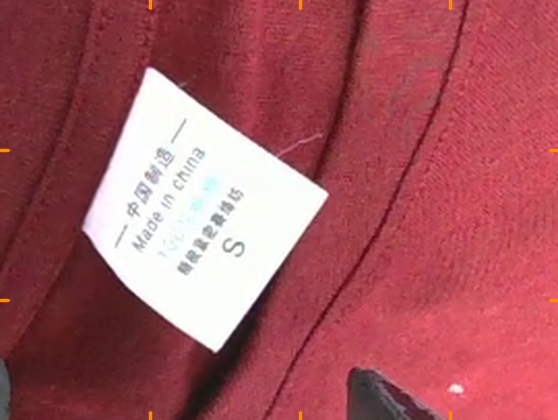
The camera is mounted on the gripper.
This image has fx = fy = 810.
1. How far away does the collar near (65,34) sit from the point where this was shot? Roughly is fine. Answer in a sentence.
The distance between the lens and the collar near (65,34) is 5 inches.
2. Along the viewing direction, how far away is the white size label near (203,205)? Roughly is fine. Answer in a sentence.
The camera sees the white size label near (203,205) at a depth of 5 inches.
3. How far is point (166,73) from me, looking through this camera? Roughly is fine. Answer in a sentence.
Along the camera's viewing axis, point (166,73) is 5 inches out.
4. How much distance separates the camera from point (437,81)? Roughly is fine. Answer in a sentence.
From the lens, point (437,81) is about 6 inches away.
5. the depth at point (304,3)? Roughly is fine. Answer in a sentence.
In this image, the depth of point (304,3) is roughly 5 inches.
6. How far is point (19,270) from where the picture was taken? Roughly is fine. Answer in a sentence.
The distance between the lens and point (19,270) is 5 inches.
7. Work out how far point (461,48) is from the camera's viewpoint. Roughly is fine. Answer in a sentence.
The depth of point (461,48) is 6 inches.
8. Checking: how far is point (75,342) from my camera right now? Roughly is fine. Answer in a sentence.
Relative to the camera, point (75,342) sits at a depth of 6 inches.
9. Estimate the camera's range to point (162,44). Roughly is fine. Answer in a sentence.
From the lens, point (162,44) is about 5 inches away.
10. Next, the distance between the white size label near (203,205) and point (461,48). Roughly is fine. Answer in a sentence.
The direct distance between the white size label near (203,205) and point (461,48) works out to 2 inches.
